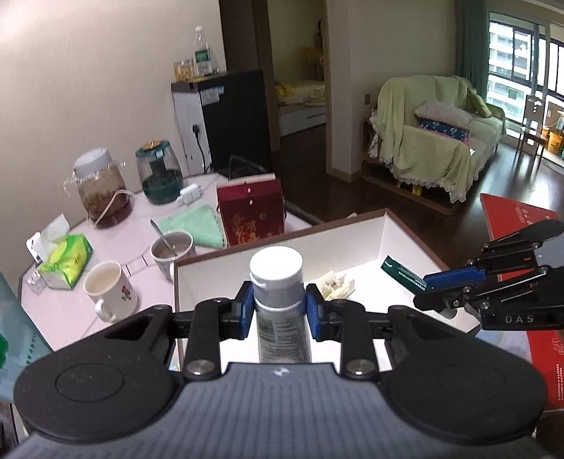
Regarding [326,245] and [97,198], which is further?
[97,198]

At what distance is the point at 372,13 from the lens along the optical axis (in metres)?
1.541

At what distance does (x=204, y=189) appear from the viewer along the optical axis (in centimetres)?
77.0

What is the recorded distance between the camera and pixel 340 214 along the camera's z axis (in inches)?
75.11

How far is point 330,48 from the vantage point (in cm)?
171.8

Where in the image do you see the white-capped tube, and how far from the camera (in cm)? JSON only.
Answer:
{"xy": [280, 303], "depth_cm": 12.8}

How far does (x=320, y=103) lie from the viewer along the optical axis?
337.9 centimetres

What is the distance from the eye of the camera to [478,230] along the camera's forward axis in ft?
5.279

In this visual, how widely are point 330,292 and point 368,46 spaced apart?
2064 mm

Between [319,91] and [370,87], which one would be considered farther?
[319,91]

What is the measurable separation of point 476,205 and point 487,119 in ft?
5.686

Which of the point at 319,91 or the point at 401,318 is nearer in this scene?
the point at 401,318

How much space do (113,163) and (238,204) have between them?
1.538 ft

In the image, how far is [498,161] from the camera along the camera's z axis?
262.9 centimetres

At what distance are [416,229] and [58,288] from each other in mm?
1898

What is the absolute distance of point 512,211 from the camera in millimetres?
710

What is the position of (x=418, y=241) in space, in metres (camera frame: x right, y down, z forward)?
(0.199, 0.019, 0.364)

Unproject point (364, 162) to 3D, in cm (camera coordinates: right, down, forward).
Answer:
(70.6, -56.8, 221.4)
